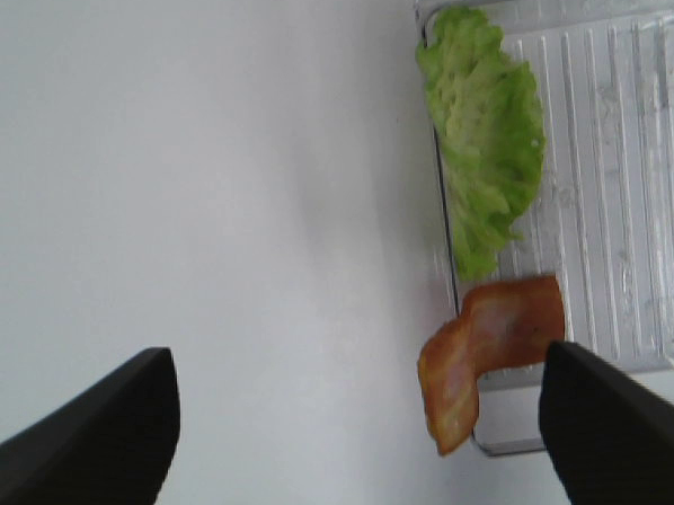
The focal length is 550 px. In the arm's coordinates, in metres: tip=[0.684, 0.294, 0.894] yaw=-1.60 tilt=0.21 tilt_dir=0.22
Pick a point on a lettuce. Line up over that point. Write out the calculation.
Lettuce: pixel (485, 107)
Where the gripper would land: (369, 250)
Gap right in the picture ~ 0.052 m
Gap up in the picture ~ 0.071 m
Picture right, in the arm's axes = (cos(yaw), sin(yaw)) = (cos(-1.60), sin(-1.60)) = (-0.029, -1.000)
Picture up, in the arm's axes = (-sin(yaw), cos(yaw)) = (1.000, -0.029)
Move = gap right * picture right + gap up * picture up = 0.052 * (-0.029, -1.000) + 0.071 * (1.000, -0.029) = (0.069, -0.054) m
New position = tip + move = (0.684, 0.294) + (0.069, -0.054) = (0.753, 0.240) m
Distance to move = sqrt(0.069**2 + (-0.054)**2) = 0.088 m
Lined up already (within 0.02 m)? 0.088 >= 0.02, so no
